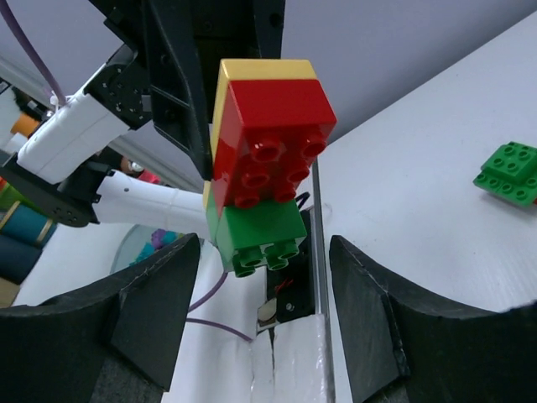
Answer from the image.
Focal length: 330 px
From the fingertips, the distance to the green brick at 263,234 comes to 19 mm.
